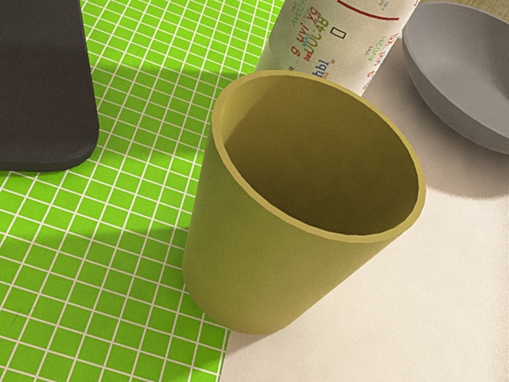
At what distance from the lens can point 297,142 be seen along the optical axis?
0.929 ft

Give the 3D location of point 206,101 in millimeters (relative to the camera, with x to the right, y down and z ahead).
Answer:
(-27, -50, 367)

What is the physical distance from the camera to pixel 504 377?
1.023 feet

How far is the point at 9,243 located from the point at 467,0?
0.680 meters

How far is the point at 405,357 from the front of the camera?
29.9cm

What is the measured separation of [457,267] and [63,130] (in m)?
0.212

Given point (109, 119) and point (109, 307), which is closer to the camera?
point (109, 307)

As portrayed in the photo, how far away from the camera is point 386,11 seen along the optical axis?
0.307m

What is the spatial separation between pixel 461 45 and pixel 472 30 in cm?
1.4

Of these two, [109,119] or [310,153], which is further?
[109,119]

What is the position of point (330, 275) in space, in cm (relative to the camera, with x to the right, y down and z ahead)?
(2.7, 3.0, 23.5)

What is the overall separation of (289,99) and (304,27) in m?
0.070

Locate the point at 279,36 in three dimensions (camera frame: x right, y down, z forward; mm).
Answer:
(13, -79, 340)

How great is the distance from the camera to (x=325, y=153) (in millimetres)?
283

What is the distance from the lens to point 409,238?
352 millimetres

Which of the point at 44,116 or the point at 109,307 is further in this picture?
the point at 44,116

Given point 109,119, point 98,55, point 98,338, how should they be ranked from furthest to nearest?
point 98,55
point 109,119
point 98,338

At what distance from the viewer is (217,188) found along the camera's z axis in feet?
0.741

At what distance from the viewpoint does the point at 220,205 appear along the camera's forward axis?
228mm

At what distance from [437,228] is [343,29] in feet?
0.408

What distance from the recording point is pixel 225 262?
24.3 centimetres

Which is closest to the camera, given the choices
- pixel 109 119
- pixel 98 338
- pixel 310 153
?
pixel 98 338

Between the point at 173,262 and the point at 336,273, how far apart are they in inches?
3.34
